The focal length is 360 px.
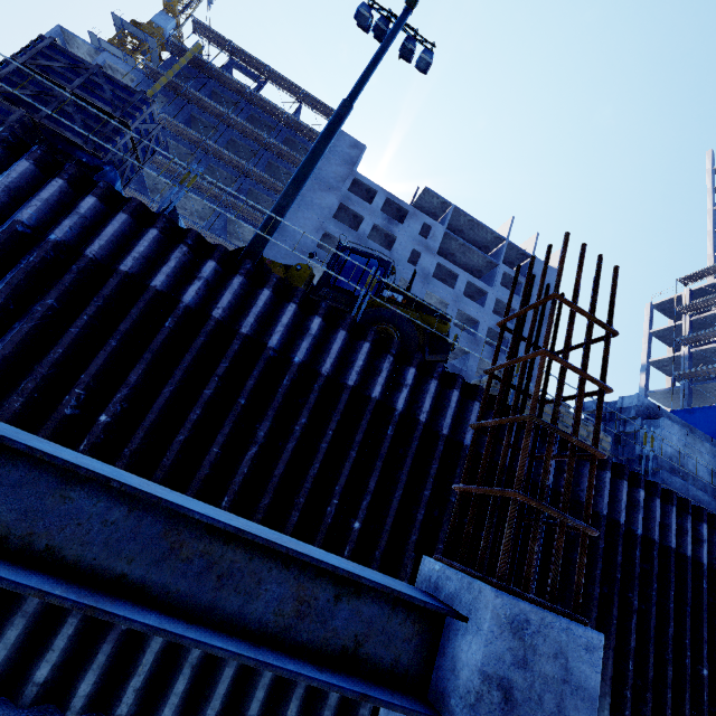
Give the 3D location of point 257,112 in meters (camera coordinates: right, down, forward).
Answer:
(-10.13, -24.84, 36.22)

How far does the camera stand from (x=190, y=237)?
6004 millimetres

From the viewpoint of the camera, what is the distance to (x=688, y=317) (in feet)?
125

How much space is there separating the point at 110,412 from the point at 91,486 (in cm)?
437

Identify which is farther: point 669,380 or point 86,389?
point 669,380

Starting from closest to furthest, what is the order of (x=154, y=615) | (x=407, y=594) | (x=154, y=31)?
(x=154, y=615) < (x=407, y=594) < (x=154, y=31)

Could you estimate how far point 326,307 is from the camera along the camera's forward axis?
6500 millimetres

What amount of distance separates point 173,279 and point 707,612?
1273 centimetres

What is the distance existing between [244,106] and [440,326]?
37404 mm

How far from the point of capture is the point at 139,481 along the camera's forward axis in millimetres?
1429

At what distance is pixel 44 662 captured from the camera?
4113 mm

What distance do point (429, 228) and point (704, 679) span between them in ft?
132

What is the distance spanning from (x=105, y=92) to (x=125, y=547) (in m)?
9.29

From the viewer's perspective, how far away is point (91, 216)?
563 centimetres

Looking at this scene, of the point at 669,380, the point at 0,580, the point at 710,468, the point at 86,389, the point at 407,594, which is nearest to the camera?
the point at 0,580

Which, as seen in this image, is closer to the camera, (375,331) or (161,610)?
(161,610)

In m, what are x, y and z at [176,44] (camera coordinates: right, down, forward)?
(-16.98, -29.31, 33.44)

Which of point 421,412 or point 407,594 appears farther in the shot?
point 421,412

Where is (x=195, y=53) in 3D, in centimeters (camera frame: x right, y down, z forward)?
(-1499, -2807, 3297)

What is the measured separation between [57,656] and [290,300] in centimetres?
549

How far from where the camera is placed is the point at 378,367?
660 centimetres

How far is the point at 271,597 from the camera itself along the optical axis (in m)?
1.44

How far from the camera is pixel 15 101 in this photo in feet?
21.5
